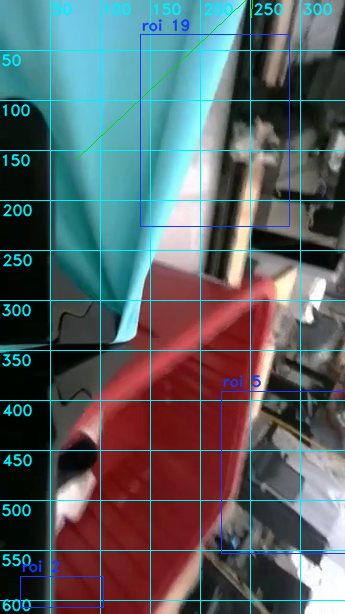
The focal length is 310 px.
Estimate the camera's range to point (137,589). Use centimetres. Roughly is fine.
Its depth is about 41 cm.
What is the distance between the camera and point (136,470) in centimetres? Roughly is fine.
Roughly 55 cm from the viewpoint.
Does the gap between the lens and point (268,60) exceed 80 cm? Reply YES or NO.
NO
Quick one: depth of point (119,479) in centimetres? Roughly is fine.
About 53 cm.
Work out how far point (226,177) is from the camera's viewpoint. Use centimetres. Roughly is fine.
Close to 58 cm.
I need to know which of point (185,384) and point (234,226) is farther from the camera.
Point (234,226), by depth.
